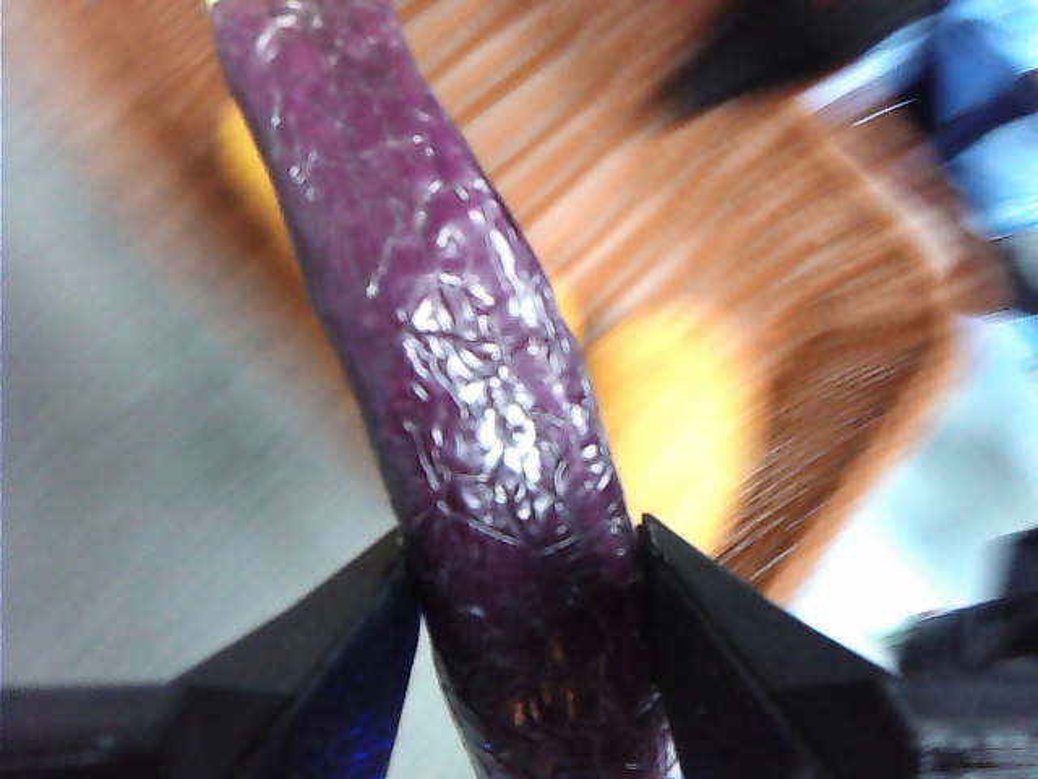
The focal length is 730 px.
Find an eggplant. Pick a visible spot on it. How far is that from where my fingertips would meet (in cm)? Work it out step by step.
Where the fingertips would meet: pixel (530, 539), depth ≈ 13.3 cm
Eggplant: pixel (430, 292), depth ≈ 10.2 cm
Ahead = object depth − fingertip depth = 10.2 − 13.3 = -3.1 cm
Right of the fingertips ≈ -1.4 cm
Down from the fingertips ≈ -4.0 cm
Total distance = √(ahead² + right² + down²) = √((-3.1)² + (-1.4)² + (-4.0)²) = 5.3 cm
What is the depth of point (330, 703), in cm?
8.5
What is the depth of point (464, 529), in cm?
10.5
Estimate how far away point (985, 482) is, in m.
0.544
